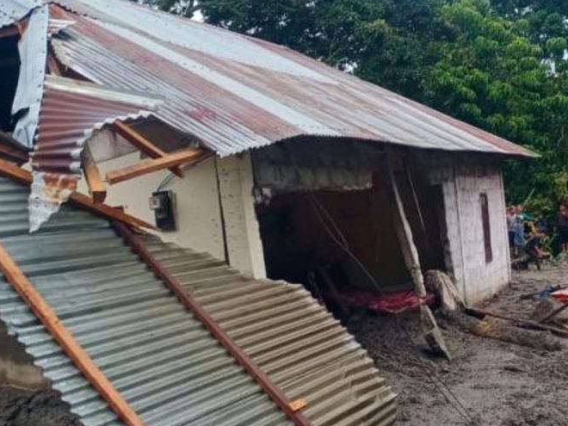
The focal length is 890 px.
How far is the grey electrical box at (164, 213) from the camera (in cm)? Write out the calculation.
Endpoints: (161, 190), (164, 232)
True span ≈ 40.1 cm
Apparent span = √((164 - 161)² + (232 - 190)²) = 42 px
Depth = focal length · true span / apparent span = 890 · 40.1 / 42 = 849.7 cm
